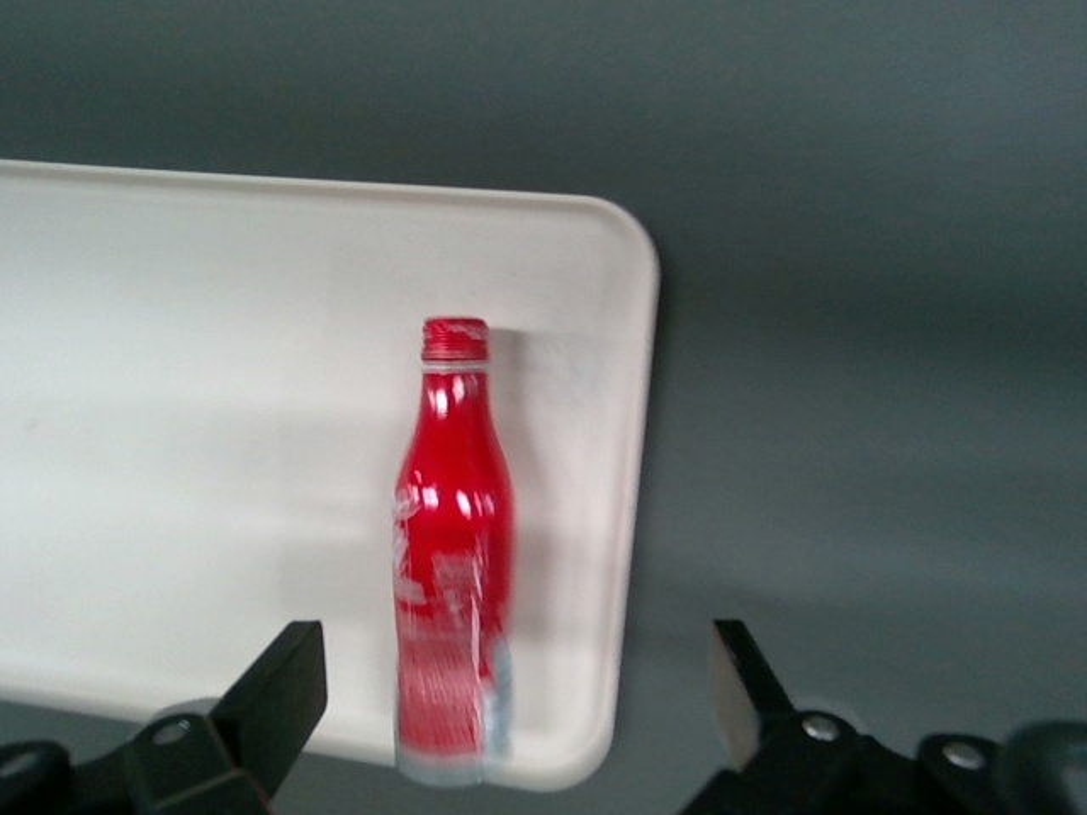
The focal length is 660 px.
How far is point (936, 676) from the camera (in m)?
0.299
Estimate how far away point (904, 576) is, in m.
0.298
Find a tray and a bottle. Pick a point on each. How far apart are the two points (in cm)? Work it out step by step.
Tray: at (209, 331), depth ≈ 32.7 cm
Bottle: at (454, 493), depth ≈ 27.3 cm
Offset across the image ≈ 15.0 cm
Depth offset = 32.7 − 27.3 = 5.4 cm
Straight-line distance = √(offset across the image² + depth offset²) = √(15.0² + 5.4²) = 15.9 cm
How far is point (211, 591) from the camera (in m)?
0.329
